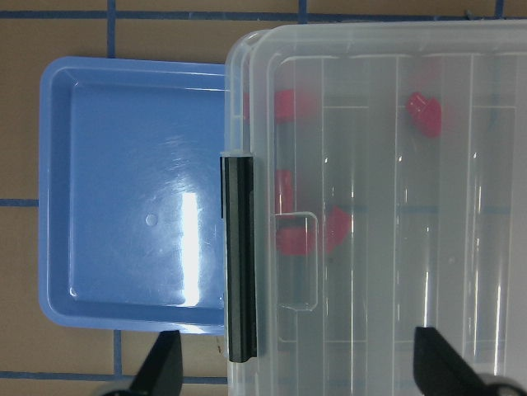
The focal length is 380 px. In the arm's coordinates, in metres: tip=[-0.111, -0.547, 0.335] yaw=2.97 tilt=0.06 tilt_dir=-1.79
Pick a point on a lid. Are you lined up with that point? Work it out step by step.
Lid: at (130, 239)
Spot straight below the gripper: (277, 232)
Error right in the image ≈ -0.187 m
Error up in the image ≈ -0.006 m
Image right, in the arm's axes = (cos(yaw), sin(yaw)) = (cos(2.97), sin(2.97)) = (-0.985, 0.171)
Image up, in the arm's axes = (-sin(yaw), cos(yaw)) = (-0.171, -0.985)
Move = error right × image right + error up × image up = -0.187 × (-0.985, 0.171) + (-0.006) × (-0.171, -0.985) = (0.185, -0.026) m
New position = tip + move = (-0.111, -0.547) + (0.185, -0.026) = (0.074, -0.573) m
Distance to move = √(0.185² + (-0.026)²) = 0.187 m
Lined up (within 0.02 m)? 0.187 ≥ 0.02, so no
